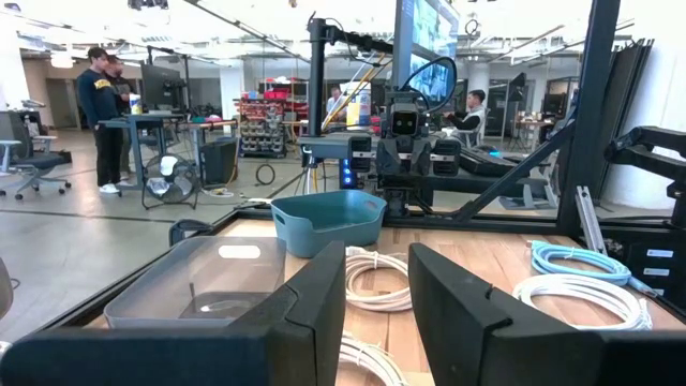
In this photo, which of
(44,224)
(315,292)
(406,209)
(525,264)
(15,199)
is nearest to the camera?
(315,292)

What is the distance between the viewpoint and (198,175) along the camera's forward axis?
3.597 m

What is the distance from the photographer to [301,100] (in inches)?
185.07

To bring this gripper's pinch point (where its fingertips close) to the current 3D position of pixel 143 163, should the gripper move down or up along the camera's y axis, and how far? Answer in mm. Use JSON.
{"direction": "up", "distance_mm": 367}

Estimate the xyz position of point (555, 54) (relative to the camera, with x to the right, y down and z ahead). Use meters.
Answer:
(2.530, -1.712, 4.140)

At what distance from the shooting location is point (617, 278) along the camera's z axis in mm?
506

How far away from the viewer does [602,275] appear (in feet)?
1.671

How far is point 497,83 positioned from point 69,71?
5797mm

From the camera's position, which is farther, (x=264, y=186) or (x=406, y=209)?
(x=264, y=186)

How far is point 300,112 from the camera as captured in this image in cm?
472.7

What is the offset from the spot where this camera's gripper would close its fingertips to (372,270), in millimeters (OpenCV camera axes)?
(32, 99, 440)

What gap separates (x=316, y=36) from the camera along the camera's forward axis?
106.1 centimetres

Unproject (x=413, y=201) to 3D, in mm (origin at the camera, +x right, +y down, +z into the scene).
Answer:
(152, 11, 786)

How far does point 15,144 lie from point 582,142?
4.751 m

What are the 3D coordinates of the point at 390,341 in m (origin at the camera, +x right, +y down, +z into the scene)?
(0.049, 0.160, 0.381)

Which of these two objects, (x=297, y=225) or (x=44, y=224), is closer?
(x=297, y=225)

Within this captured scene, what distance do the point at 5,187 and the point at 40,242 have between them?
174.8 centimetres

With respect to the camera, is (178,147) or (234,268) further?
(178,147)

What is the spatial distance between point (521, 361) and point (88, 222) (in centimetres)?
341.3

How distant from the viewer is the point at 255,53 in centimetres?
457.9

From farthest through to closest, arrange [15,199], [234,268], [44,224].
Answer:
[15,199] > [44,224] > [234,268]

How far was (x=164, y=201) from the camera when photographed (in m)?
3.287

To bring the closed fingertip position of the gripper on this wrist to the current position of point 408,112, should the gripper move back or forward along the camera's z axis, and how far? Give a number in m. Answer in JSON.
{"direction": "forward", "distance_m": 0.452}

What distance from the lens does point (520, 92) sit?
4071mm

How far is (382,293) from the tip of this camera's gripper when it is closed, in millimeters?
395

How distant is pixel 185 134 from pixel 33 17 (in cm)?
260.9

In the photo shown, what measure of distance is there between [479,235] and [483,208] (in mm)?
142
